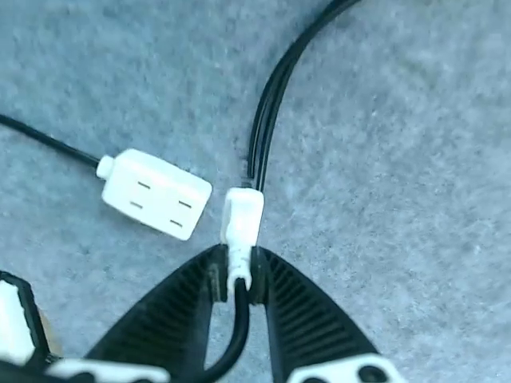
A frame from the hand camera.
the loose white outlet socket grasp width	3.4 centimeters
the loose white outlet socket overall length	5.8 centimeters
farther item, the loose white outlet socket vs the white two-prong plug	the loose white outlet socket
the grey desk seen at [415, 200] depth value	20.1 centimeters
